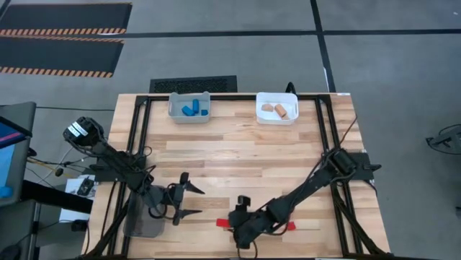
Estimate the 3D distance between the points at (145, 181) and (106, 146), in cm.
18.6
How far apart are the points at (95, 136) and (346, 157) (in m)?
0.769
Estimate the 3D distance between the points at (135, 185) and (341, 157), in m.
0.667
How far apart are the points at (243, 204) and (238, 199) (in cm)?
2.8
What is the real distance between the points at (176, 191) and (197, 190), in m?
0.113
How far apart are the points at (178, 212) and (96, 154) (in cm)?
32.8
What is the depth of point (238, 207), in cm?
85.6
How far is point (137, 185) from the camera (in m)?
0.787
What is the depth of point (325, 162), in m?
0.672
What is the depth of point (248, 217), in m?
0.793
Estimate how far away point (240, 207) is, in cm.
84.7
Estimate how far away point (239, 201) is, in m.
0.851
